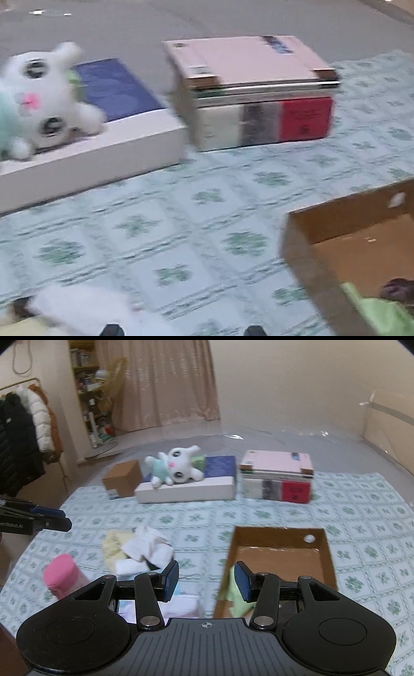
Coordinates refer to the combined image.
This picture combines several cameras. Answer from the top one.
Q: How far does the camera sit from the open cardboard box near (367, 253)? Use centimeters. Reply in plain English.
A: The open cardboard box near (367, 253) is at a depth of 52.9 centimeters.
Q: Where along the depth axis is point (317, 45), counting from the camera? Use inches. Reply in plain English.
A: The depth of point (317, 45) is 42.3 inches.
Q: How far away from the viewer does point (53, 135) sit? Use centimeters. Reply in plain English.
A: Point (53, 135) sits 54.4 centimeters from the camera.
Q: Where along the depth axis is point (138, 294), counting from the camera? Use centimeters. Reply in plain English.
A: From the lens, point (138, 294) is about 46.4 centimeters away.
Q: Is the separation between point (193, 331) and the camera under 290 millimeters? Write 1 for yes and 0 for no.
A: 0
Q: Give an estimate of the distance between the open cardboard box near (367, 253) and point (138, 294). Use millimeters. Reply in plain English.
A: Measured point to point, the open cardboard box near (367, 253) and point (138, 294) are 270 millimeters apart.
